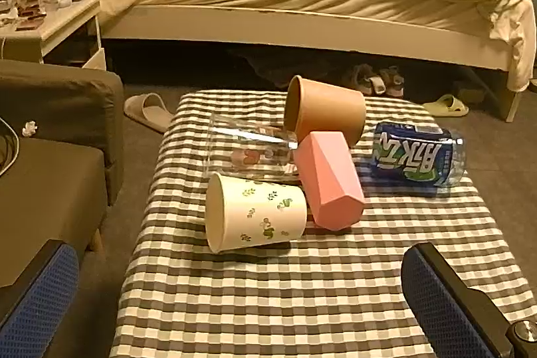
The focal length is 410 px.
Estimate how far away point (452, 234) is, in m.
0.39
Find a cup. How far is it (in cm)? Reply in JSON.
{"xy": [248, 214], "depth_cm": 33.9}
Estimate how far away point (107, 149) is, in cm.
87.3
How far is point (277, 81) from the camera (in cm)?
178.6
